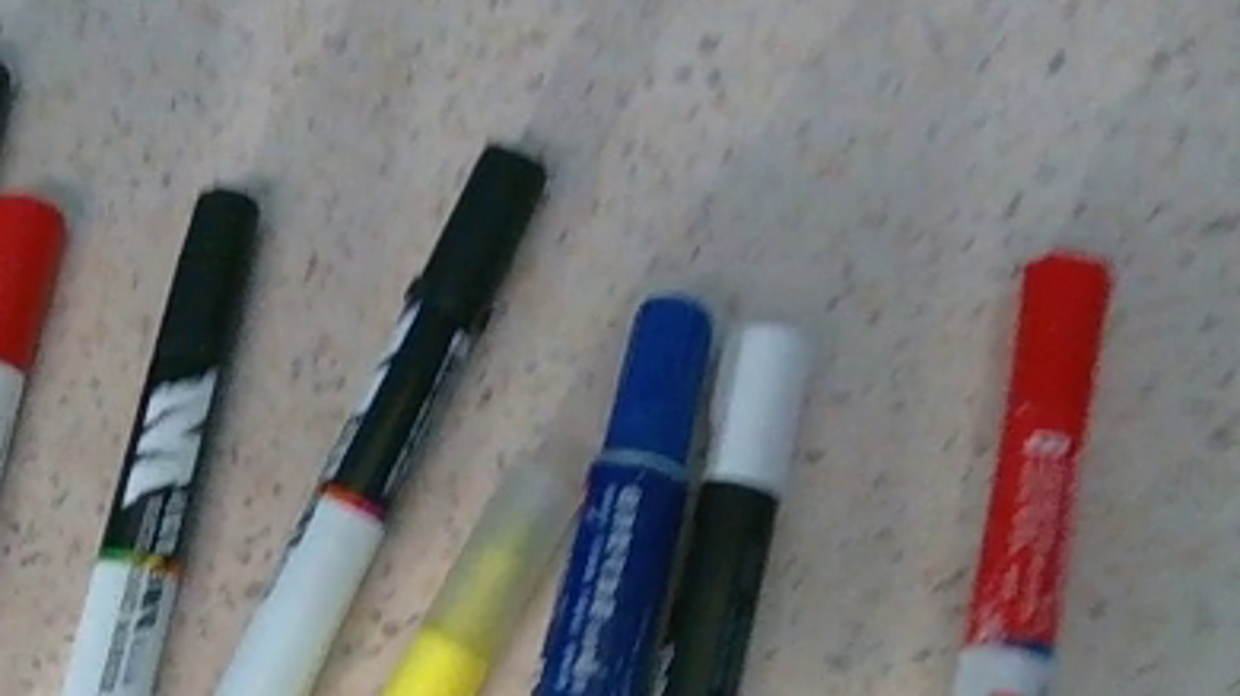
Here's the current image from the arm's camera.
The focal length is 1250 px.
Measured in 3D, the distance from the white plastic cap near 771,357 to the red cap near 23,236 is 6 inches.
The depth of the blue plastic cap near 666,363 is 9 inches.
